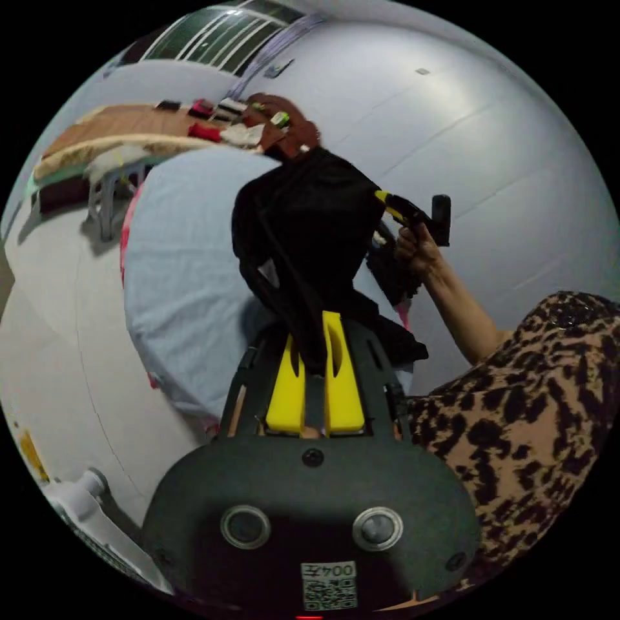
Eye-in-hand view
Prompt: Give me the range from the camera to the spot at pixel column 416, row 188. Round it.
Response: 99 centimetres

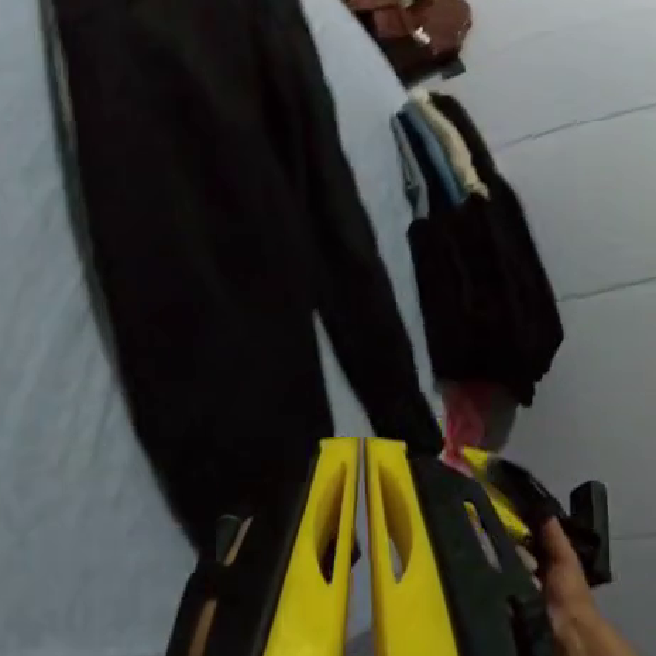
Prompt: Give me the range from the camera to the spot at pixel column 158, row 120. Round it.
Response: 33 centimetres

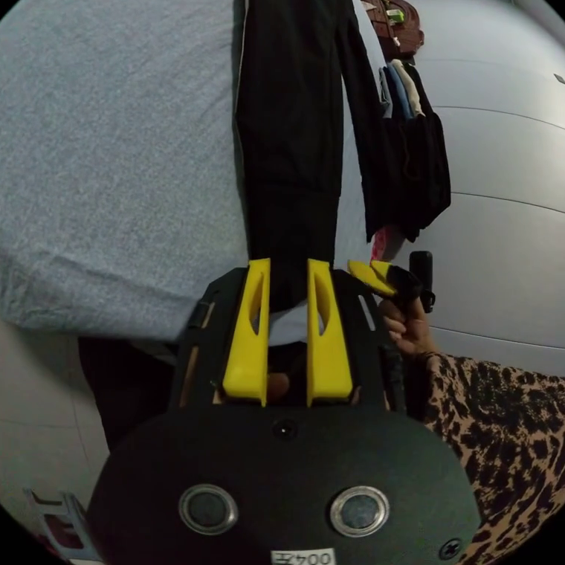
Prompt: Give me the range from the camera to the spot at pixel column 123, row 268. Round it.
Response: 14 centimetres

